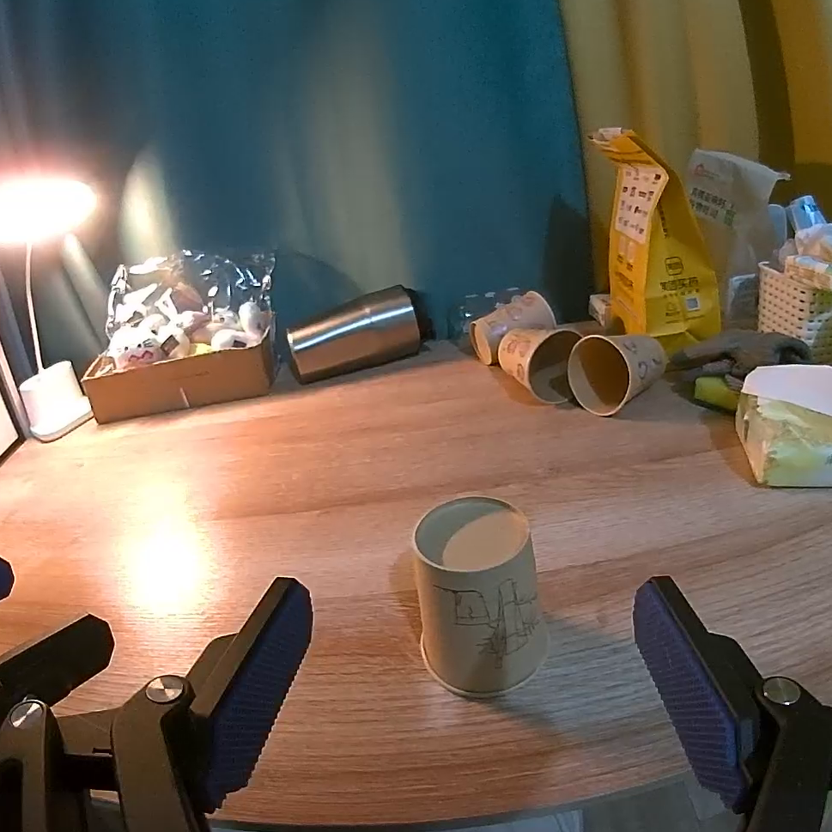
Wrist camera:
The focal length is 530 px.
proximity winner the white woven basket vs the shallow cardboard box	the white woven basket
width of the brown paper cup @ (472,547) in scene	5 centimetres
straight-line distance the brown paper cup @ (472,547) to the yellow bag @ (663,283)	40 centimetres
